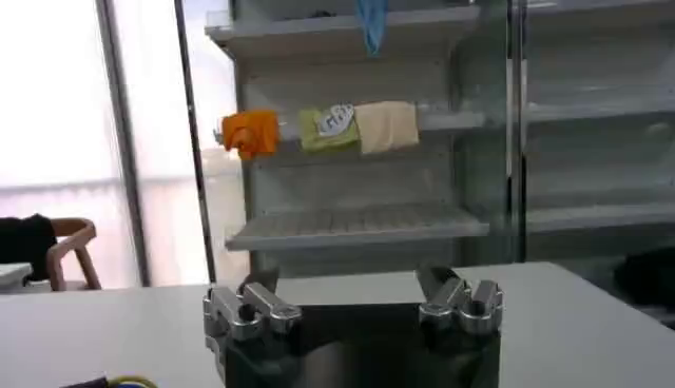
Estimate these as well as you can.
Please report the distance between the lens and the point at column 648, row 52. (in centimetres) Approximately 137.1 centimetres.
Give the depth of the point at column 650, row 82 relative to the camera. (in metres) Depth: 1.385 metres.
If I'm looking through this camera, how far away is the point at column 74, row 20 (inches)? I'd estimate 67.9 inches.
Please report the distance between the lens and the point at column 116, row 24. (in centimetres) 171.0 centimetres or so.
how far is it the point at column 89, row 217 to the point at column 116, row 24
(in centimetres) Straight line: 101.5 centimetres.
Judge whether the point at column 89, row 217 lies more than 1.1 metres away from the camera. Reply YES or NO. YES
